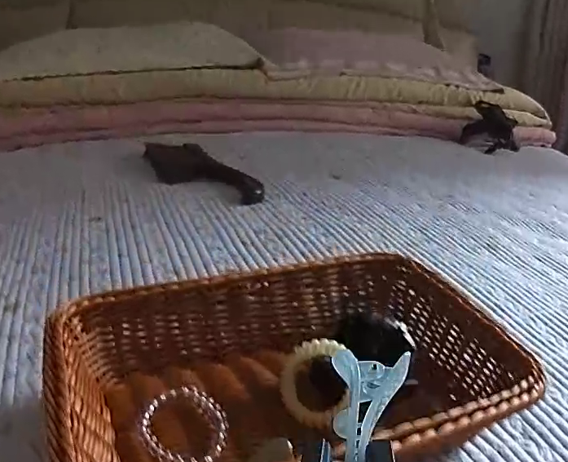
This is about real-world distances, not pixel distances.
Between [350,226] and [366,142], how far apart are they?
0.570 metres

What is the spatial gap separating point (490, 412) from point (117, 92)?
3.401 feet

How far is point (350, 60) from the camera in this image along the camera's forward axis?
1.276 m

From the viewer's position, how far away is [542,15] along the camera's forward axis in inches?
79.99

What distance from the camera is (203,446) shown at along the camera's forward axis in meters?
0.268

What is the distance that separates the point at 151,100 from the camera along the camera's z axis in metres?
1.088

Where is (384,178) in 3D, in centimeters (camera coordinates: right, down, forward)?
(17.5, -9.6, 88.4)

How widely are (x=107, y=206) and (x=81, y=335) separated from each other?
1.260 feet

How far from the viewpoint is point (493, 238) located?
65.1 cm

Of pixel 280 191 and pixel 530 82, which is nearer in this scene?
pixel 280 191

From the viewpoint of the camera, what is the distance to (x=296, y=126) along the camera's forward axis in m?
1.202

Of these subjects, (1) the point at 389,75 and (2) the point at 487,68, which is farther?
(2) the point at 487,68

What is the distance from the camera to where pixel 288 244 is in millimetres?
577

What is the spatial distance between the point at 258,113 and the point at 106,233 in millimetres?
667

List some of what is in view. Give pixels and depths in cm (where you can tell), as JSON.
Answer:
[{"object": "bed", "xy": [526, 220], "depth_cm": 75.6}, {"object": "cream coiled hair tie", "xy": [310, 388]}, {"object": "clear bead bracelet", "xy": [186, 428]}, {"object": "dark fluffy scrunchie", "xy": [376, 339], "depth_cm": 32.4}, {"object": "pale blue hair clip", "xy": [363, 416]}]

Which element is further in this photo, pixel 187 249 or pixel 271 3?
pixel 271 3

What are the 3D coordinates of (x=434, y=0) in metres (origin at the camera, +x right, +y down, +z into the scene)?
(0.562, -0.949, 1.819)

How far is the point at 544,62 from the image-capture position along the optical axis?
6.755ft
